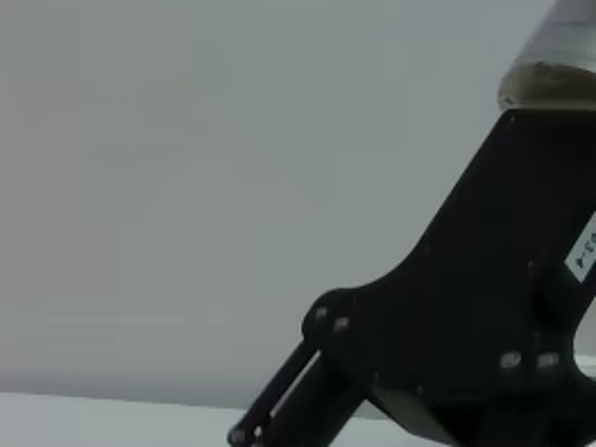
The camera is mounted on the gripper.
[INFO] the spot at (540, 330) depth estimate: 37.9 cm.
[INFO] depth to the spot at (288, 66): 73.7 cm.
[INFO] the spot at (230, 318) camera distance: 77.3 cm.
